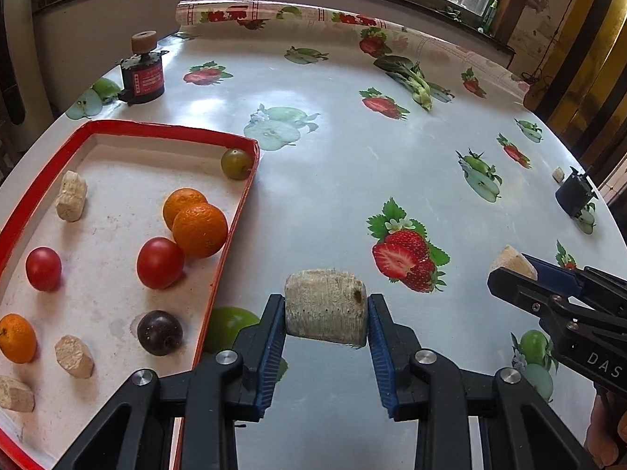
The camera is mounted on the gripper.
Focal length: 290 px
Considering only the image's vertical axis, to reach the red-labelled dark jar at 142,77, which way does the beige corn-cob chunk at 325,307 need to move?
Up
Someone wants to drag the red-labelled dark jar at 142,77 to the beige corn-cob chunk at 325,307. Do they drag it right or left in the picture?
Right
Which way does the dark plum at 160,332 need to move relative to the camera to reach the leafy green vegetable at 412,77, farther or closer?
Farther
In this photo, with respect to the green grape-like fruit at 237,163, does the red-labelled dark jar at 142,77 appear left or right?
Left
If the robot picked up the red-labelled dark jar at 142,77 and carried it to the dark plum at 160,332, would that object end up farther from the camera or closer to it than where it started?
Closer
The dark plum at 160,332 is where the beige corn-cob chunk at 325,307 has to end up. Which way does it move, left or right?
Left
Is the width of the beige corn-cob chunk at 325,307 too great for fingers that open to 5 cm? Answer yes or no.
No
